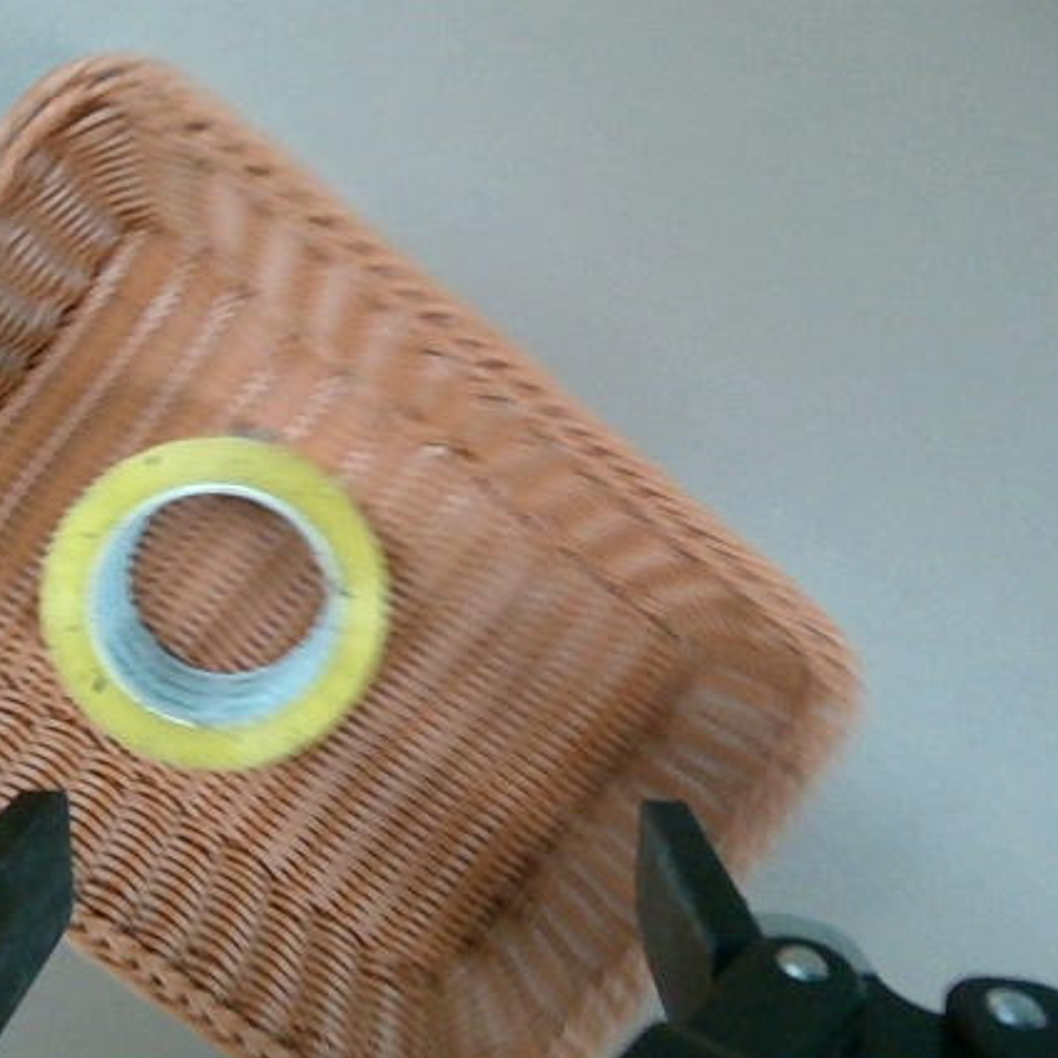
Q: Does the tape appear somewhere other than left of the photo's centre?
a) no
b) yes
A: a
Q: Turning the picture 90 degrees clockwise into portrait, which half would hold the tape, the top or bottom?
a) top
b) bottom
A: a
